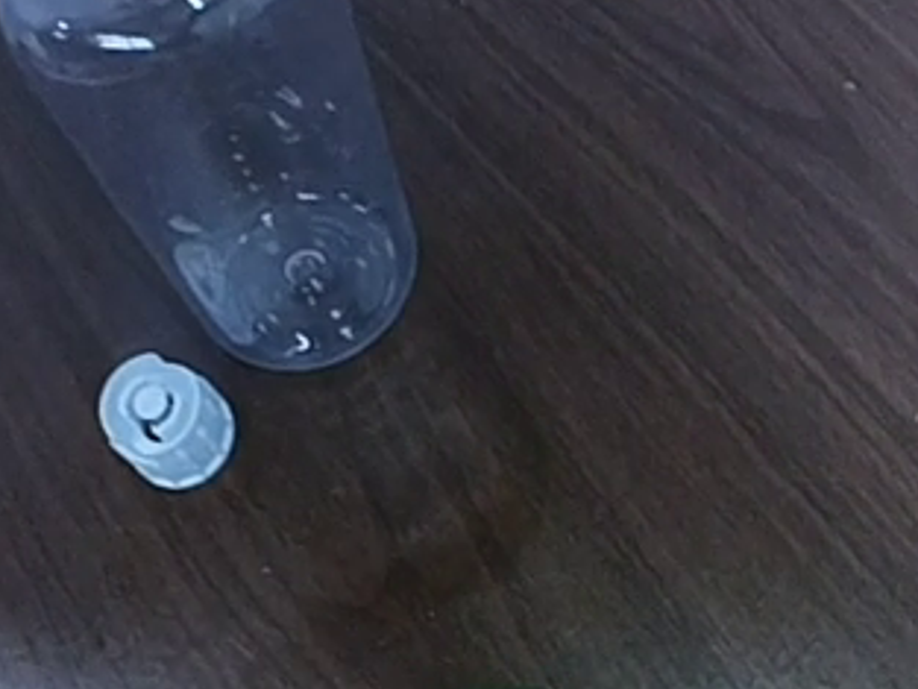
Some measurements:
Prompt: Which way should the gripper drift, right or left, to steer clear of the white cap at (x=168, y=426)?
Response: right

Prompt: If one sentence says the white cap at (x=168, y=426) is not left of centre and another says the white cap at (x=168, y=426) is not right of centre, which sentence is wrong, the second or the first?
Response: the first

